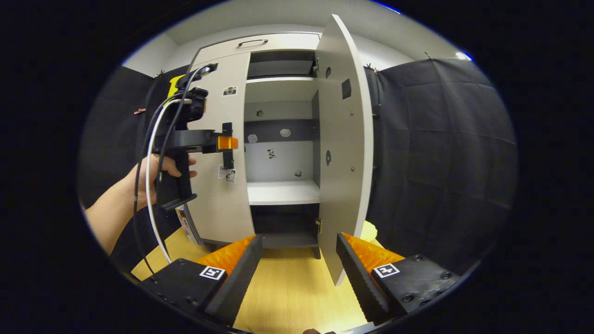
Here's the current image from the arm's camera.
Operator: What depth does the camera see point (214, 173) at? Tell me briefly.
Robot: That's 38.4cm.
Operator: which of point (296, 143) and point (221, 76) does the camera see from farther away
Tell me briefly.
Robot: point (296, 143)
Operator: Guess how far point (409, 203) is from the lens. Tell me briefly.
Robot: Somewhere near 76.0cm.
